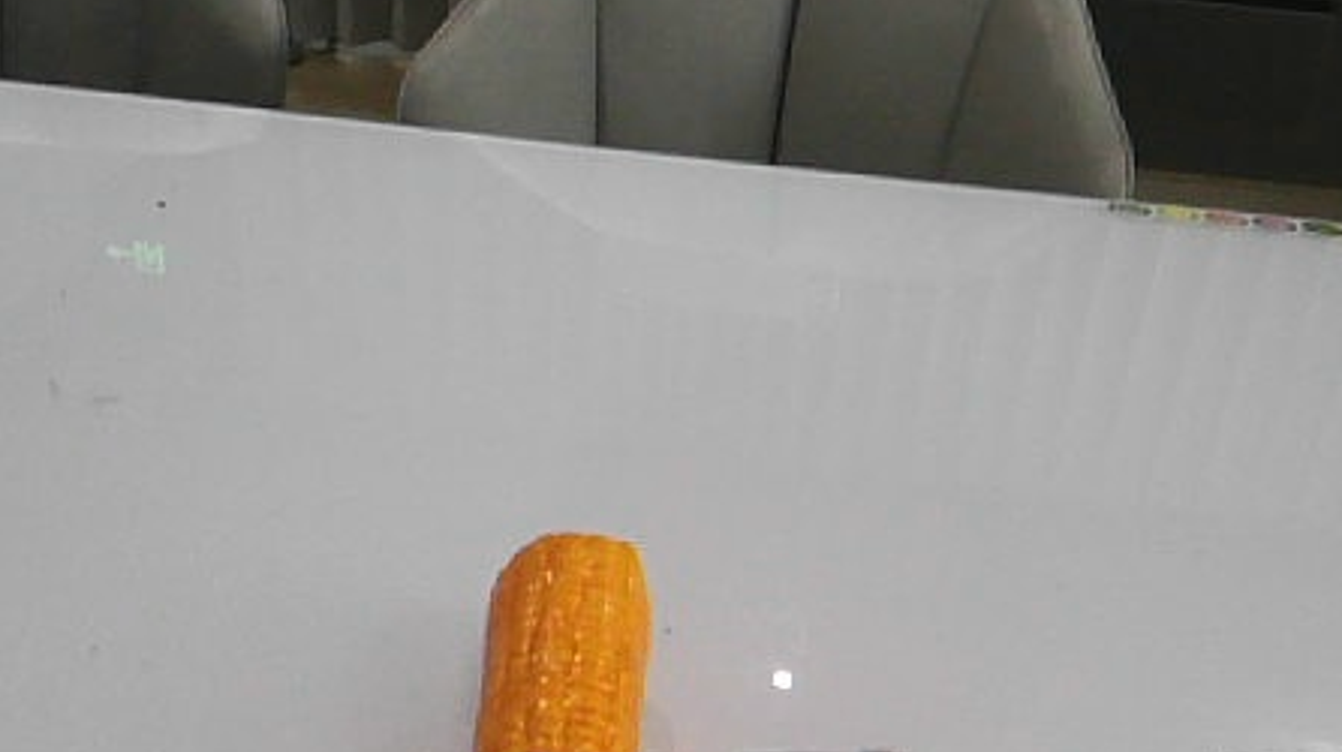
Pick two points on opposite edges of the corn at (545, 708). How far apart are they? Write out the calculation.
Real span: about 3.8 cm
Edge pixels: (481, 700), (639, 721)
Span in the image = sqrt((639 - 481)^2 + (721 - 700)^2) = 159 px
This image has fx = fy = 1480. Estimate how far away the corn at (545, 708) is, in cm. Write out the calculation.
Distance = focal length * real span / span in the image = 1480 * 3.8 / 159 = 35.4 cm
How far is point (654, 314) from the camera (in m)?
0.665
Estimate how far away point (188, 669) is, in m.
0.409
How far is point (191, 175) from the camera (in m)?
0.776
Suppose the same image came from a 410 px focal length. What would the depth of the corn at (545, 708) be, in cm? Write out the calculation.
Distance = focal length * real span / span in the image = 410 * 3.8 / 159 = 9.8 cm
